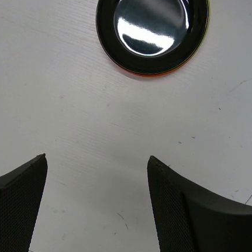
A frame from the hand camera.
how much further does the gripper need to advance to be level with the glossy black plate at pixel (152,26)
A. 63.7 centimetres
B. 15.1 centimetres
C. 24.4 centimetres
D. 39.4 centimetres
C.
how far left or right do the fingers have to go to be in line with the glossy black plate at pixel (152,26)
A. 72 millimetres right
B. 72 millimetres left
A.
